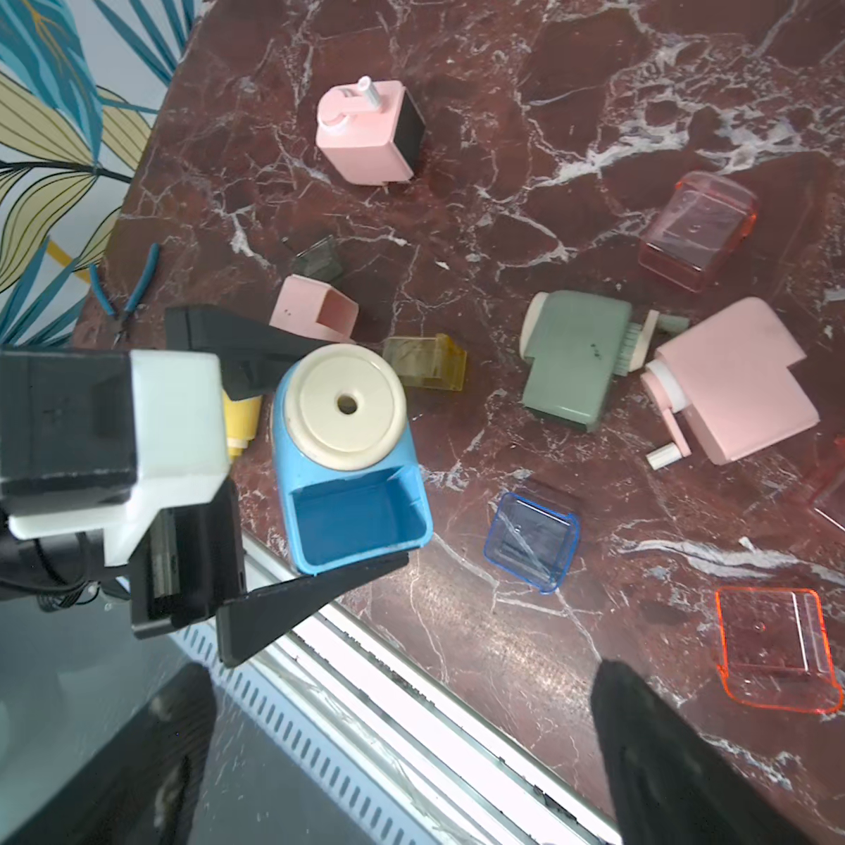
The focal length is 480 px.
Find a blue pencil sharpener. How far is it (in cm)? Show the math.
Position in the image: (344, 459)
Edges: (275, 470), (412, 439)
Apparent size = sqrt((412 - 275)^2 + (470 - 439)^2) = 140 px
Real size ≈ 5.6 cm
Distance from the camera = focal length * real size / apparent size = 480 * 5.6 / 140 = 19.2 cm
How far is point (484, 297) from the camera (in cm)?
40.7
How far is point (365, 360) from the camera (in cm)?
19.3
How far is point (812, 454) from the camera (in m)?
0.30
